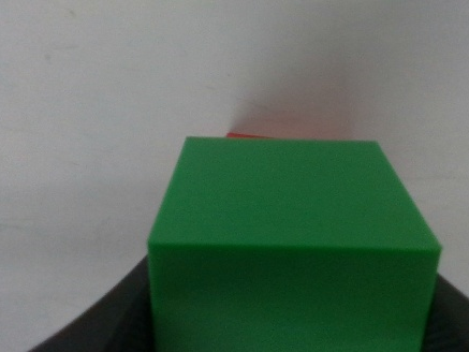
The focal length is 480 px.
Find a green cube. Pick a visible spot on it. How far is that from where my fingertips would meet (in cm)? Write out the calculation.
Where the fingertips would meet: at (280, 287), depth ≈ 11.9 cm
Green cube: at (293, 238), depth ≈ 9.5 cm
Forward = object depth - fingertip depth = 9.5 - 11.9 = -2.4 cm
Right of the fingertips ≈ 0.1 cm
Down from the fingertips ≈ -1.6 cm
Distance = √(forward² + right² + down²) = √((-2.4)² + 0.1² + (-1.6)²) = 2.9 cm
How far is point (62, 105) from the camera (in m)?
0.200
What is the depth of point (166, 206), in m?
0.107
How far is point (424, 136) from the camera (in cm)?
19.3
